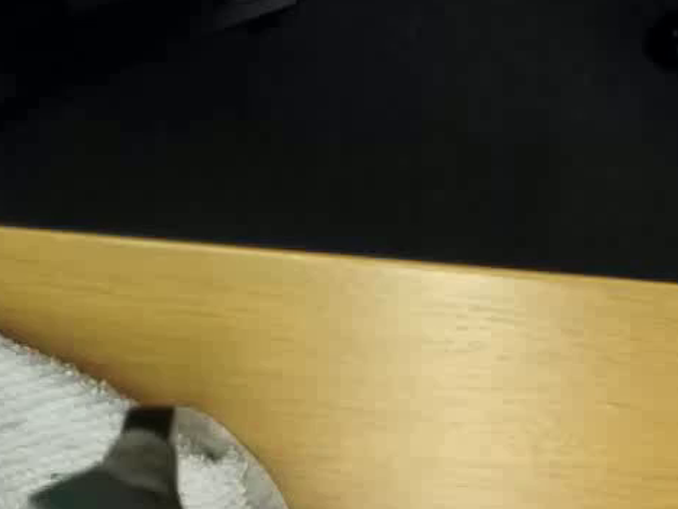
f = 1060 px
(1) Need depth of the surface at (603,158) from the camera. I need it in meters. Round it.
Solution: 1.43 m.
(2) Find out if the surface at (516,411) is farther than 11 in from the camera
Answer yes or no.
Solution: Yes.
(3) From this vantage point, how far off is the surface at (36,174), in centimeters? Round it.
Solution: 131 cm.
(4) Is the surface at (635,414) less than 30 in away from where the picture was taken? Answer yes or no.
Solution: Yes.
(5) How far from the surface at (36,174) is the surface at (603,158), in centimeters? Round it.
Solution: 73 cm.
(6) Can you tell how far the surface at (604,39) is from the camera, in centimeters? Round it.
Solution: 142 cm.
